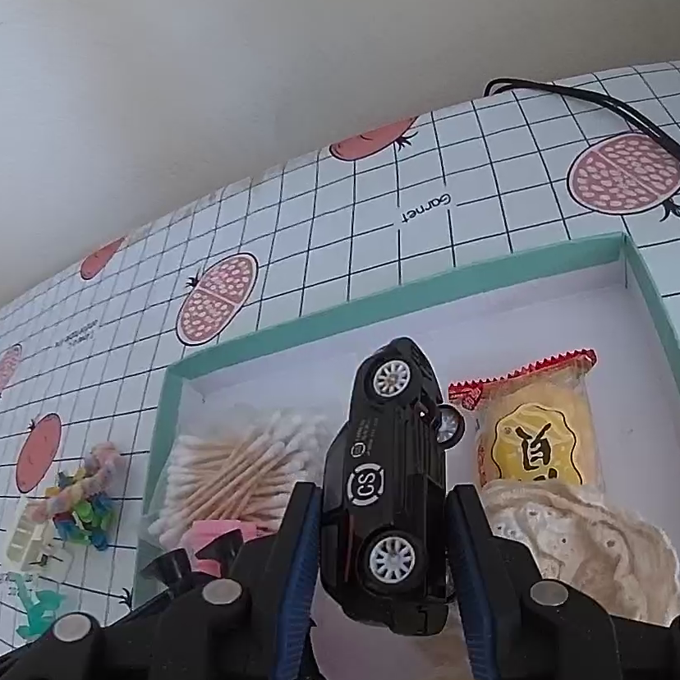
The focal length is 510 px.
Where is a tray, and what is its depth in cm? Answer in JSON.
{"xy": [411, 296], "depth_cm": 21.5}
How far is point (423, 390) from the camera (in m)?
0.118
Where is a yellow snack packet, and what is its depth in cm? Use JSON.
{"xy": [539, 452], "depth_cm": 15.5}
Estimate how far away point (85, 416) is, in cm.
32.3
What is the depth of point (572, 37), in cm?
32.0
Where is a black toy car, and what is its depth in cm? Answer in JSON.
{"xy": [391, 484], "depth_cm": 10.6}
